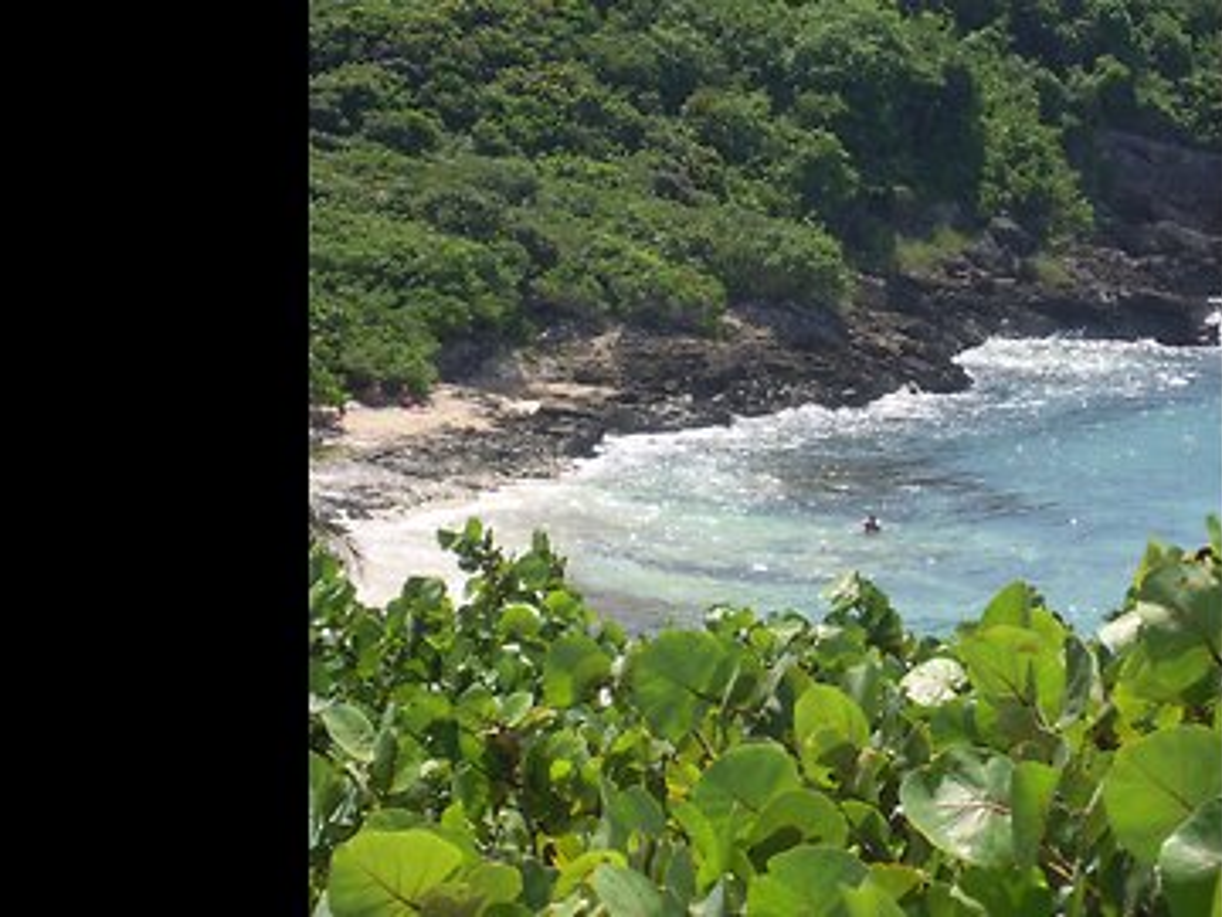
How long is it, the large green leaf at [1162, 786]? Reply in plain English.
The estimate for the length of the large green leaf at [1162, 786] is 0.17 metres.
